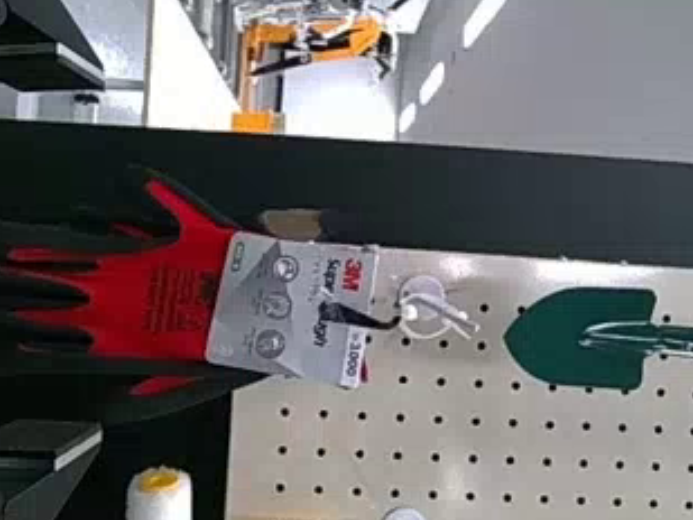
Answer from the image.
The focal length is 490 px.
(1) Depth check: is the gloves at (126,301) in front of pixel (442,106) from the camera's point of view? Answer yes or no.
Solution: Yes
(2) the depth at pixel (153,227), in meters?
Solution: About 0.292 meters
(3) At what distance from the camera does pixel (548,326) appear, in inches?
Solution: About 11.0 inches
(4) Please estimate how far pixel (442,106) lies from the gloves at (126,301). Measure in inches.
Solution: About 133.6 inches
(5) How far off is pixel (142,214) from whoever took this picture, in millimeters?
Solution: About 293 millimeters
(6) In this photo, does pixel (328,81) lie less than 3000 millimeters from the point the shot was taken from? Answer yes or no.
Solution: No
